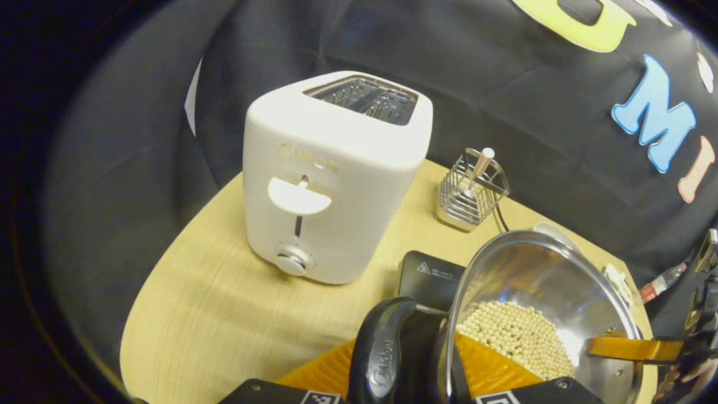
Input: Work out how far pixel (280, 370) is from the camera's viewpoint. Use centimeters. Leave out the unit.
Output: 15.8
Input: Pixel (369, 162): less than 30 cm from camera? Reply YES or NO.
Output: YES
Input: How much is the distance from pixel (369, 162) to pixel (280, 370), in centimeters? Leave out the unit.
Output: 20.4
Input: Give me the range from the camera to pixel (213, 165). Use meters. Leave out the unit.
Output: 0.656
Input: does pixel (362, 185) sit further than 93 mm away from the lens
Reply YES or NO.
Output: YES
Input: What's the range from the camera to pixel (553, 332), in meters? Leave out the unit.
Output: 0.168
